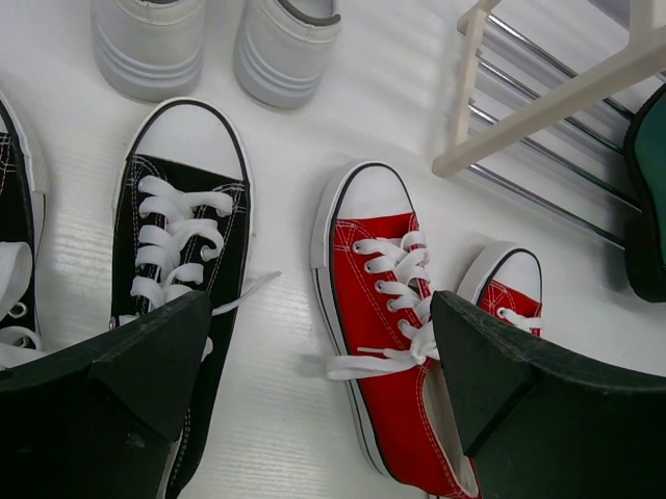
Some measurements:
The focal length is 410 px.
Prompt: When painting this scene from back to front, would the red sneaker located at x=503, y=285 be painted before the black sneaker located at x=183, y=207? Answer in JSON.
Response: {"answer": "yes"}

Prompt: Measured horizontally, which is nearer the left border of the photo: the white rubber sole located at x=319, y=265 or the black sneaker located at x=183, y=207? Answer in JSON.
Response: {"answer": "the black sneaker"}

Prompt: To focus on the black sneaker located at x=183, y=207 instead of the red sneaker located at x=503, y=285, should a photographer set the lens farther or nearer? Answer in JSON.
Response: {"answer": "nearer"}

Prompt: Which direction, right or left as seen in the image, should the red sneaker located at x=503, y=285 be nudged to get it closer to the white rubber sole? Answer in JSON.
Response: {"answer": "left"}

Prompt: If the image gets a direction arrow showing which way the gripper must move to reach the red sneaker located at x=503, y=285, does it point left or right? Answer in JSON.
Response: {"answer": "right"}

